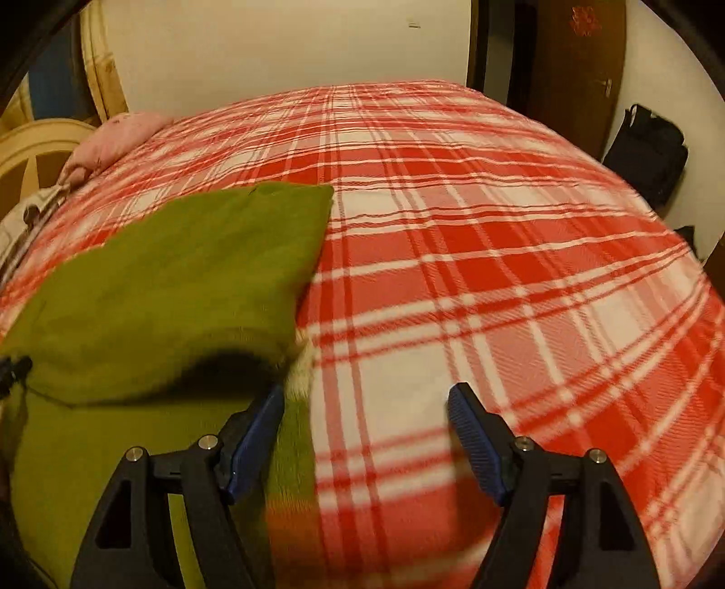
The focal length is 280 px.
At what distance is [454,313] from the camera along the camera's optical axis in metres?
0.15

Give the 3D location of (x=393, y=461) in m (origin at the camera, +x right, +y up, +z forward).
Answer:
(0.011, -0.061, 0.101)

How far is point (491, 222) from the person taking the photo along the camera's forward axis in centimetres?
20.2

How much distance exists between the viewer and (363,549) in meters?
0.08

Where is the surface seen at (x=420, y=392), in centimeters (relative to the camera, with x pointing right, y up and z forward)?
(2.4, -3.7, 11.9)

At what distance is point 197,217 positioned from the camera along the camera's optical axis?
204mm

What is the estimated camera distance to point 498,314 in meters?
0.14

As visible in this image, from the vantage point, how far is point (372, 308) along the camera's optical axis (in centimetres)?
15.0

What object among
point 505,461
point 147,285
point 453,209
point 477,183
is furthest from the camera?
point 477,183

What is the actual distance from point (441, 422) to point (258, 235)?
0.16 metres

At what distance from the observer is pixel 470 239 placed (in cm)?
18.8

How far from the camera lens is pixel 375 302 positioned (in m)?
0.15

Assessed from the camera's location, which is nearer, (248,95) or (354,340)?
(354,340)

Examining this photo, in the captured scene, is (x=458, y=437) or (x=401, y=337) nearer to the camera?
(x=458, y=437)

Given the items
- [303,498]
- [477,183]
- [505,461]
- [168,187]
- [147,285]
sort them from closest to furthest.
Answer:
[505,461] → [303,498] → [147,285] → [477,183] → [168,187]

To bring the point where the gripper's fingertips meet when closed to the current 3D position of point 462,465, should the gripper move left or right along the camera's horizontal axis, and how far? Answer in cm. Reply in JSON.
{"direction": "right", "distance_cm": 3.9}

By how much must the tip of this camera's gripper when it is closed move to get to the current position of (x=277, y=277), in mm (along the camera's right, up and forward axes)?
(-47, 53, 9)

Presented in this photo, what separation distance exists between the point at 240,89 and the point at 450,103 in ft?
5.23

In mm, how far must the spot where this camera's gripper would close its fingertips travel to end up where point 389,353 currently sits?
19

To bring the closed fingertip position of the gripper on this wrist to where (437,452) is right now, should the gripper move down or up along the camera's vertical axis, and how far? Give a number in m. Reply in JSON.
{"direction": "down", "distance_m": 0.022}

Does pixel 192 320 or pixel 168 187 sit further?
pixel 168 187

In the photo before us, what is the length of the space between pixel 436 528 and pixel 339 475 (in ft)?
0.15

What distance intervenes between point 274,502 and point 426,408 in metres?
0.07

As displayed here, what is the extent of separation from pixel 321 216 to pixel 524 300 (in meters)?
0.15

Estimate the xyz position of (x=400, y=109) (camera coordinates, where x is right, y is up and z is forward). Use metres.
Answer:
(0.069, 0.404, 0.452)

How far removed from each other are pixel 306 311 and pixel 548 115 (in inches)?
107.83

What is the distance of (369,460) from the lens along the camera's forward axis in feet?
0.33
